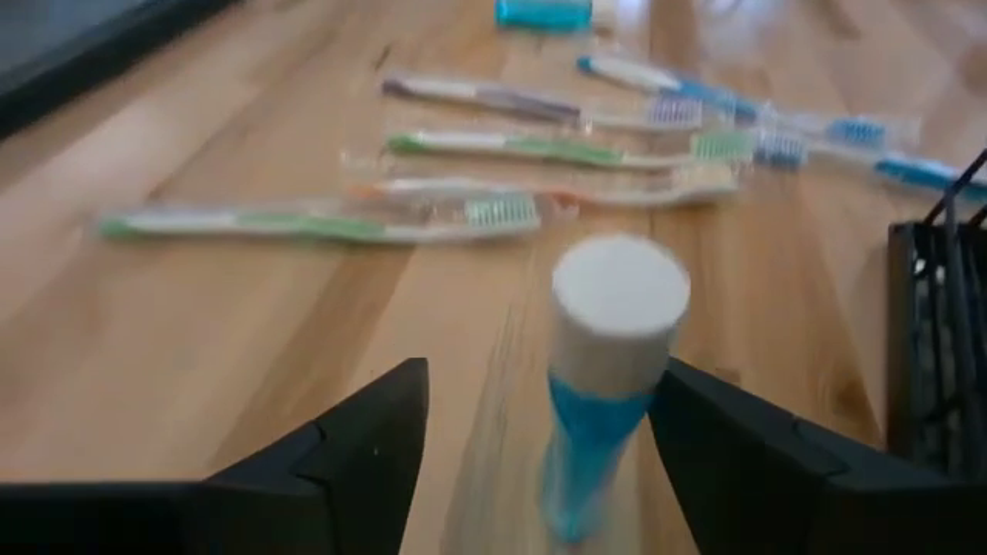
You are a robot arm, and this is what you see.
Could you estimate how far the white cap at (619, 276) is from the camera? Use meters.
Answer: The white cap at (619, 276) sits about 0.083 m away.
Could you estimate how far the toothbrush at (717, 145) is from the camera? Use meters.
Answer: The toothbrush at (717, 145) sits about 0.261 m away.
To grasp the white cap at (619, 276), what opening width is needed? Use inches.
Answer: It's about 0.8 in across.
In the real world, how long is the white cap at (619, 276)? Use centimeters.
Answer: Roughly 2.8 cm.
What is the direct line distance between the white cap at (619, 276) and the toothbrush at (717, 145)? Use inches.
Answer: Just about 8.4 in.
